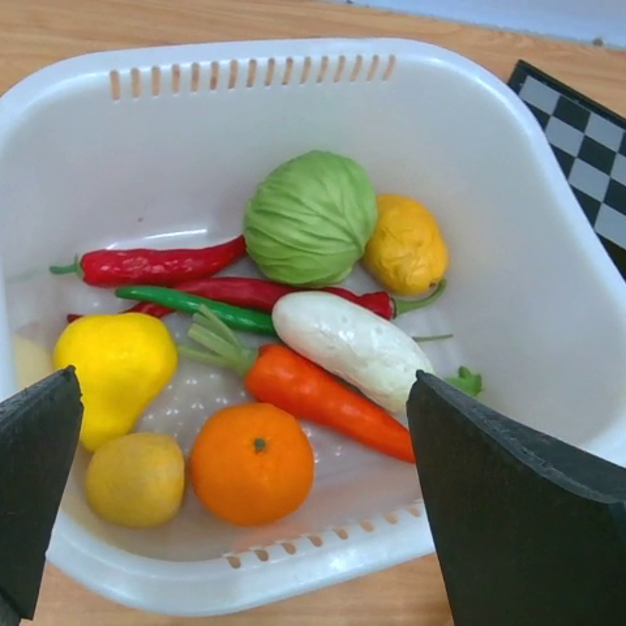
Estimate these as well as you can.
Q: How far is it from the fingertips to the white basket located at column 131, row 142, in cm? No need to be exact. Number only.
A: 25
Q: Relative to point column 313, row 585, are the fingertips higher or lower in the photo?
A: higher
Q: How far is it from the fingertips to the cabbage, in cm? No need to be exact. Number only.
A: 23
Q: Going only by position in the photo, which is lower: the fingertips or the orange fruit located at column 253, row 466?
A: the orange fruit located at column 253, row 466
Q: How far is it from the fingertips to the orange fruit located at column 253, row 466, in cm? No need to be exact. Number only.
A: 18
